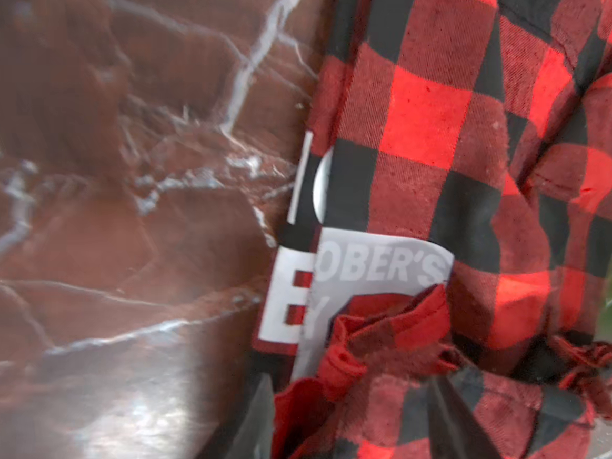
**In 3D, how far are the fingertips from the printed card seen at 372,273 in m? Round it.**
approx 0.07 metres

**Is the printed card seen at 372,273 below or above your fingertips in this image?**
above

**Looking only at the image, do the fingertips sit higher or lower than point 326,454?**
higher

